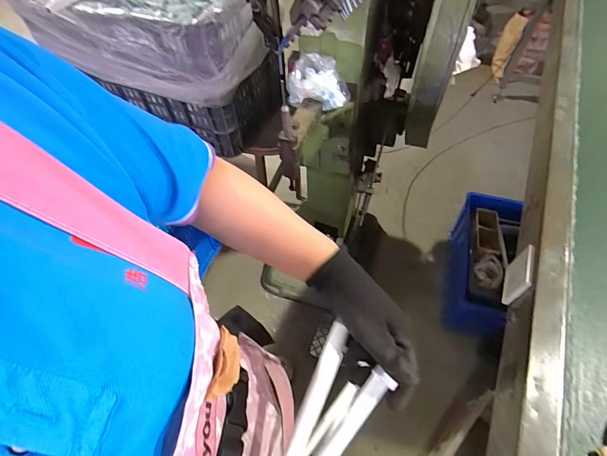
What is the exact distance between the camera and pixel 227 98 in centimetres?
89.4

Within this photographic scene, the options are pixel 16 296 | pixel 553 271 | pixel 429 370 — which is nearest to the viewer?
pixel 16 296

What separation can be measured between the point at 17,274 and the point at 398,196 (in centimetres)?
192.0

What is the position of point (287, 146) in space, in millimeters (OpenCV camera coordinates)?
(-32, -170, 711)

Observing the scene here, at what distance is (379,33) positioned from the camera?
0.940m

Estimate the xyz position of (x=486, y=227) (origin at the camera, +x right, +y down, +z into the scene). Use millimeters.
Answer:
(790, -2, 1448)

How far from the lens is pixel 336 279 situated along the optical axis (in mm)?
334

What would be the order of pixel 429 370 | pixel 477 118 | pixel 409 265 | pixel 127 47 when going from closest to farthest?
pixel 127 47 → pixel 429 370 → pixel 409 265 → pixel 477 118

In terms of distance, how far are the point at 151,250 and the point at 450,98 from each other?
7.912 feet

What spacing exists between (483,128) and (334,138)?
5.560 ft

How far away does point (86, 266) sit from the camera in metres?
0.174

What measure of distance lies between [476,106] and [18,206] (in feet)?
8.439

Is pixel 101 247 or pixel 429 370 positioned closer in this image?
pixel 101 247

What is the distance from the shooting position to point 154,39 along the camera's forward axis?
752 millimetres

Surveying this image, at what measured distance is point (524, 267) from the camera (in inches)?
23.70

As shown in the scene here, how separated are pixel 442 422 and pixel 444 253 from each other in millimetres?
763

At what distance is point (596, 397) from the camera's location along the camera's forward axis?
1.524 feet

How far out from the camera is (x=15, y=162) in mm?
163

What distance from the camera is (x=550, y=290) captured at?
0.551 meters

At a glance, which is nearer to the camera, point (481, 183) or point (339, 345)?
point (339, 345)

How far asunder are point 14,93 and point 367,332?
0.300m

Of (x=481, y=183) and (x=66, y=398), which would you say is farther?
(x=481, y=183)

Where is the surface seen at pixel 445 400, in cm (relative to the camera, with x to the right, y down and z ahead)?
(56.5, 68.0, 133.4)
